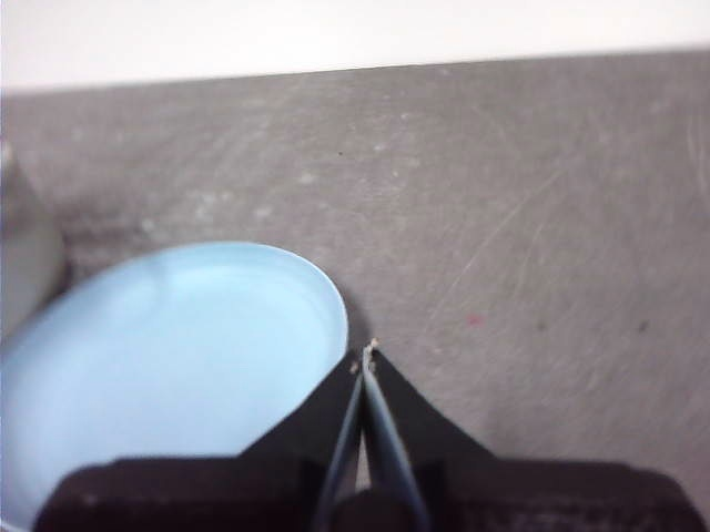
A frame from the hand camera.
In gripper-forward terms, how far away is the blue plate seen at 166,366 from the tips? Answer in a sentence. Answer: The fingertips would come level with the blue plate seen at 166,366 after a forward move of 0.140 m.
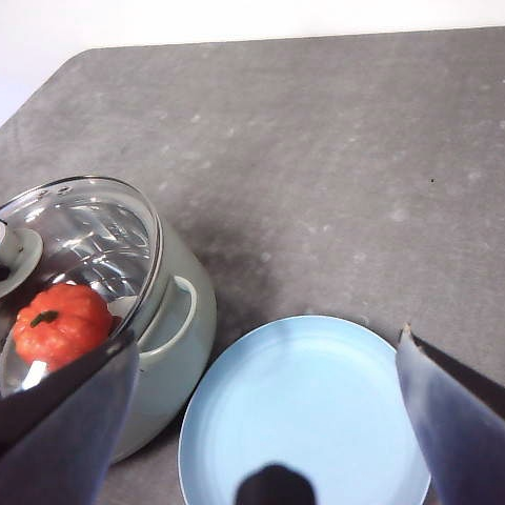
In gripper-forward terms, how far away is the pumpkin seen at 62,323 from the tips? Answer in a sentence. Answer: The fingertips would come level with the pumpkin seen at 62,323 after a forward move of 0.230 m.
